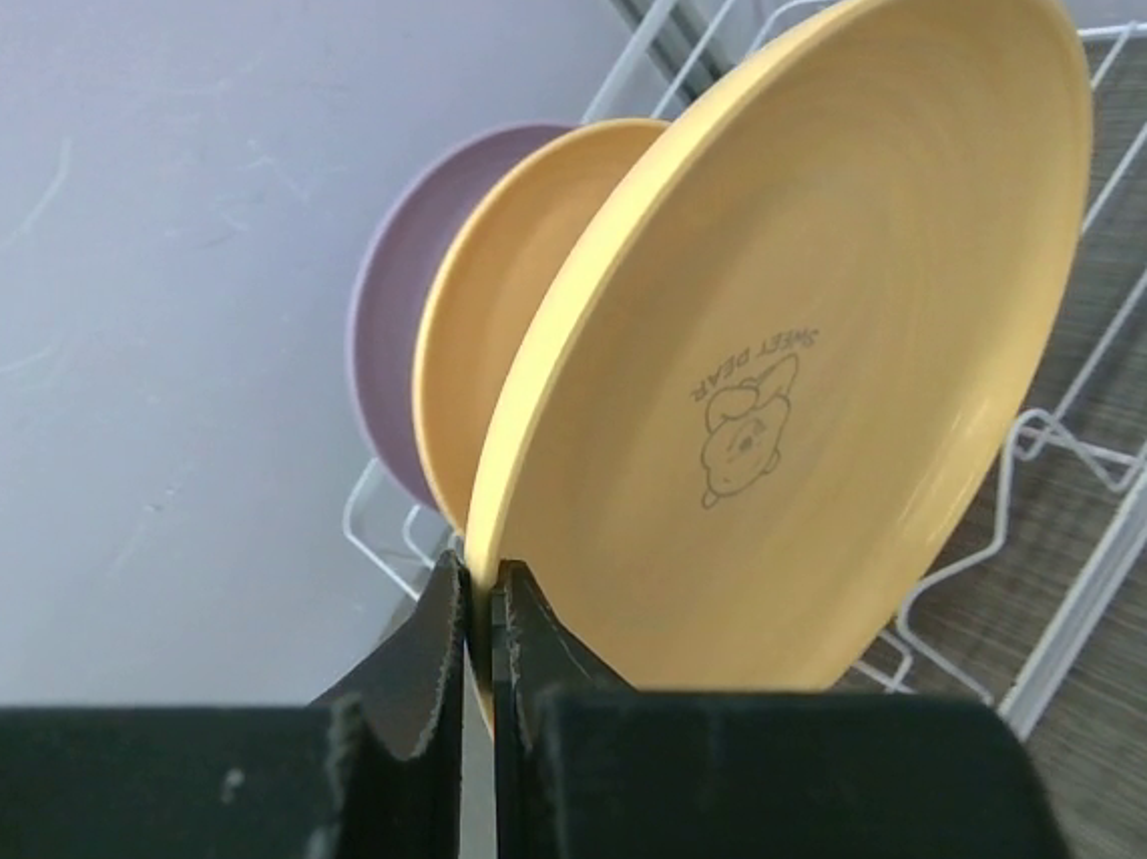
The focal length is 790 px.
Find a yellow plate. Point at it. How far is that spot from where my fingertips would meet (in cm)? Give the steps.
Where the fingertips would meet: pixel (488, 573), depth ≈ 14.9 cm
Yellow plate: pixel (501, 261), depth ≈ 30.4 cm
Forward = object depth - fingertip depth = 30.4 - 14.9 = 15.5 cm
Right of the fingertips ≈ 0.1 cm
Down from the fingertips ≈ -10.1 cm
Distance = √(forward² + right² + down²) = √(15.5² + 0.1² + (-10.1)²) = 18.5 cm
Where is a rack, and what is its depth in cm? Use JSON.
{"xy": [902, 661], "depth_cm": 31.3}
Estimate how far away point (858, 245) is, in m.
0.163
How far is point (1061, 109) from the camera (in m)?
0.156
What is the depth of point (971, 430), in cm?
20.4
